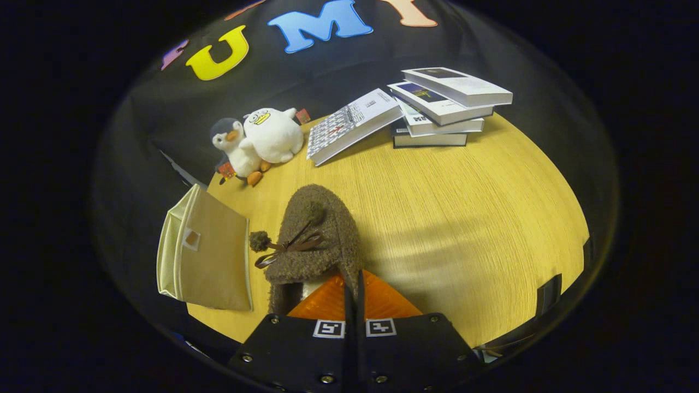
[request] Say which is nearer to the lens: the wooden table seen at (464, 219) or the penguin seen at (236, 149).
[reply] wooden table
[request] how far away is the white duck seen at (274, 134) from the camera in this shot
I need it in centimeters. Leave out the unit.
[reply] 40.6
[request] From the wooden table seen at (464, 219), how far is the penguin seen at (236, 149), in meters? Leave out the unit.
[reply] 0.559
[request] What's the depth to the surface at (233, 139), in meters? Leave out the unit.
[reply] 0.371
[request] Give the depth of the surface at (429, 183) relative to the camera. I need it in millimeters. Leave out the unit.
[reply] 295
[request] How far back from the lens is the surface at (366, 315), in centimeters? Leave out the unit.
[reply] 8.1
